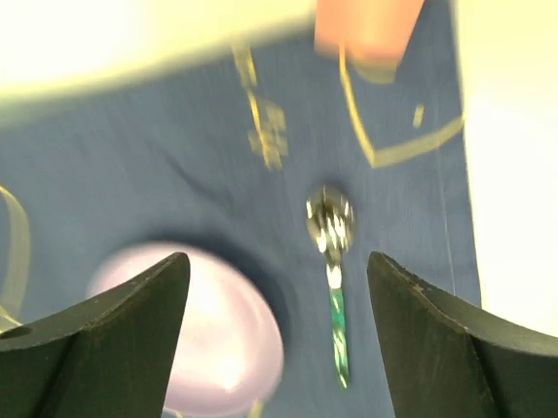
[INFO] the point at (123, 375) depth (from camera): 9 centimeters.
[INFO] the point at (153, 348) to the point at (465, 412) depth separation: 4 centimeters.
[INFO] the point at (346, 0) or the point at (258, 174) farther away: The point at (258, 174).
[INFO] distance from camera to the point at (165, 186): 36 centimeters.
[INFO] sensor-to-point at (340, 224) distance: 32 centimeters.
